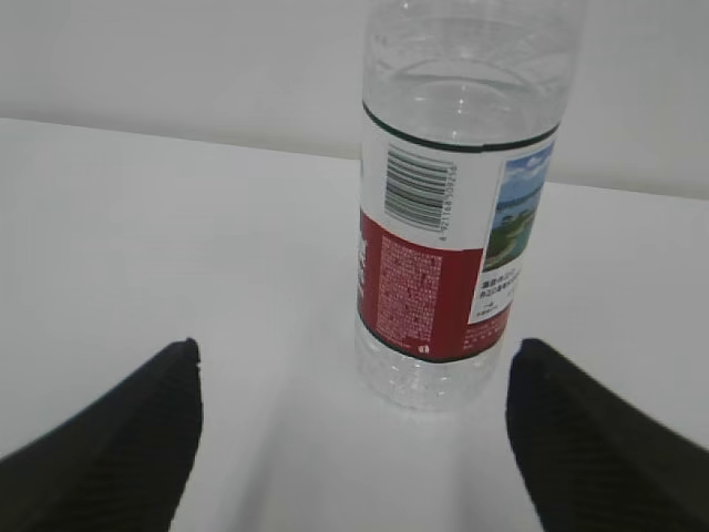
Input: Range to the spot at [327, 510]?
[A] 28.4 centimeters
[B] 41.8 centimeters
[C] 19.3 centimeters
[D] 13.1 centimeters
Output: [C] 19.3 centimeters
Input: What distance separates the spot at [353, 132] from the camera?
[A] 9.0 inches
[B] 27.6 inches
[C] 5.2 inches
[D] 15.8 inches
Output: [D] 15.8 inches
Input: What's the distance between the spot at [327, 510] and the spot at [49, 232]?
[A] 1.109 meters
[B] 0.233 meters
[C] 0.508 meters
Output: [B] 0.233 meters
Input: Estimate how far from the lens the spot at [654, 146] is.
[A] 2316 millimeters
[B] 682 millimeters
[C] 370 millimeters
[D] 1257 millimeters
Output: [C] 370 millimeters
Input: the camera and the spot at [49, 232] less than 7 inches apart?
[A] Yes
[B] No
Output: [B] No
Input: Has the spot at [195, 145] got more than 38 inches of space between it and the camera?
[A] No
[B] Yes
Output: [A] No
